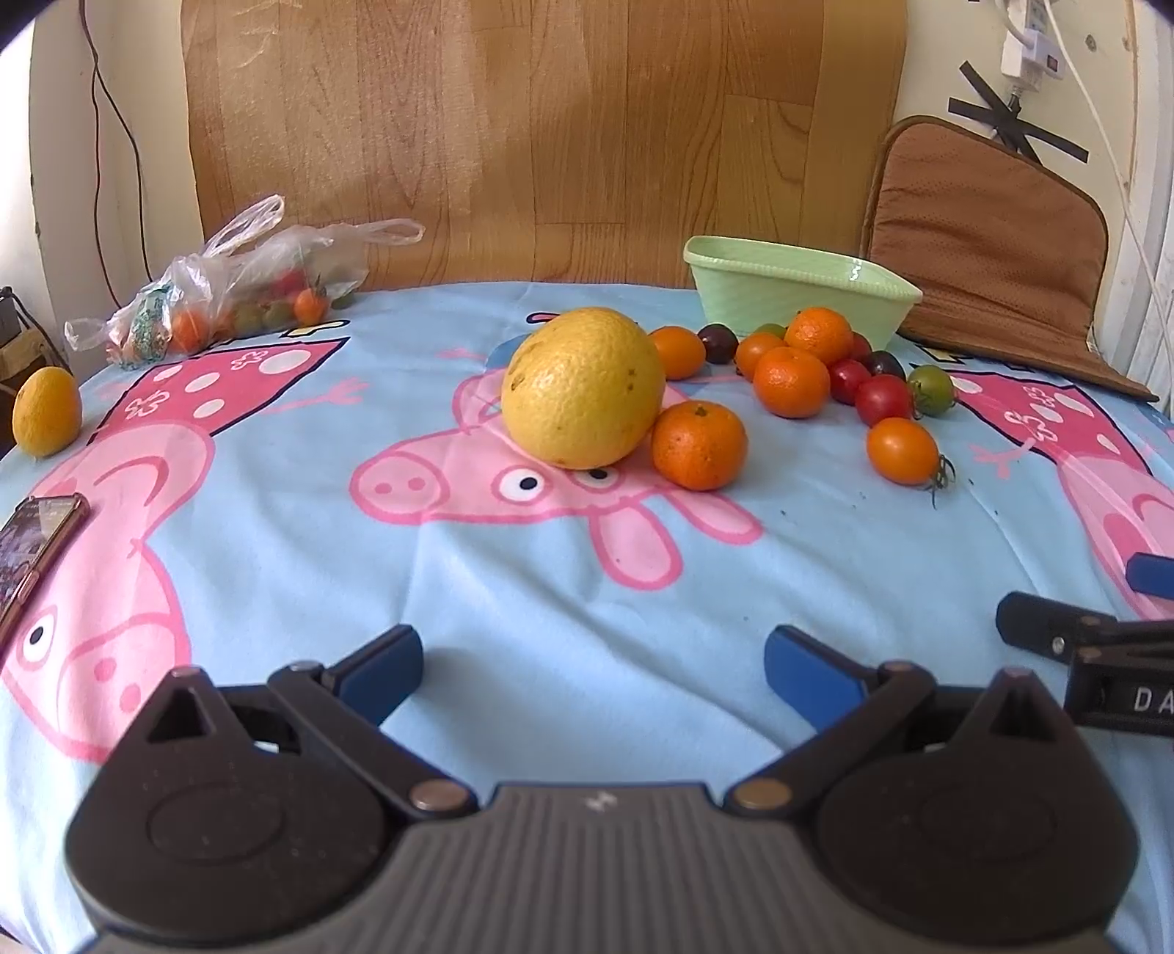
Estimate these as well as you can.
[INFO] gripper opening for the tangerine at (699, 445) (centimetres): 3.6
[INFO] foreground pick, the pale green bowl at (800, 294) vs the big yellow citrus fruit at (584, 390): big yellow citrus fruit
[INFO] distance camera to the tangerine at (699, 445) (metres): 0.193
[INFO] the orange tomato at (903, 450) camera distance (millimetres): 203
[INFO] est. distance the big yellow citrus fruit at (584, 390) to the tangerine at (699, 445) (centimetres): 4.6
